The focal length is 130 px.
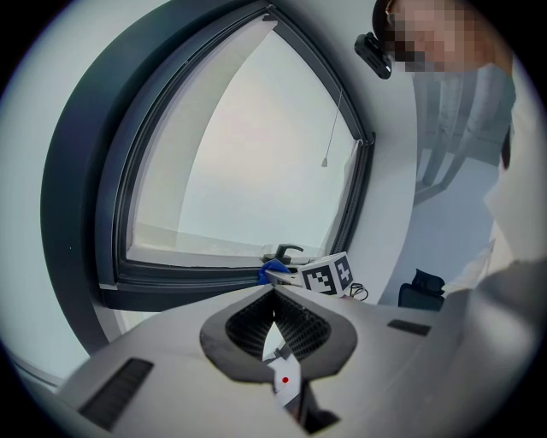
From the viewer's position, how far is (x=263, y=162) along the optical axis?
31.6 centimetres

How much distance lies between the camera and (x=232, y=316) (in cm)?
6.0

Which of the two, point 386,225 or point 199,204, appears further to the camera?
point 386,225

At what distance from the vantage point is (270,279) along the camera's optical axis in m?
0.30

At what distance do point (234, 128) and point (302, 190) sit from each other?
0.29 m

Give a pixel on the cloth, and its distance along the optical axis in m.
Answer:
(274, 264), 0.305 m

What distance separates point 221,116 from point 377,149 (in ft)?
2.79

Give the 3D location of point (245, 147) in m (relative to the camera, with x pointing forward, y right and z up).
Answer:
(0.276, -0.066, 0.170)

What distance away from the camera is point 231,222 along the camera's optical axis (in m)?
0.31

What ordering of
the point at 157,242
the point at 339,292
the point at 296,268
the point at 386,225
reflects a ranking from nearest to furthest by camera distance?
the point at 339,292
the point at 157,242
the point at 296,268
the point at 386,225

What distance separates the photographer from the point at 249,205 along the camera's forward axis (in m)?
0.33

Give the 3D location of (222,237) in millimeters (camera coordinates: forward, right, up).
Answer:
(300, -125, -43)

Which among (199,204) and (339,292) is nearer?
(339,292)

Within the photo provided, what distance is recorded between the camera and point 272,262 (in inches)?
12.17

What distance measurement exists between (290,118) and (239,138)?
18.3cm

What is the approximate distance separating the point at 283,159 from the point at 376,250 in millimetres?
615

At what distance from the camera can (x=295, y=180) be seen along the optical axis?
0.40m

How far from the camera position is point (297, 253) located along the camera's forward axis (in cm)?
52.0
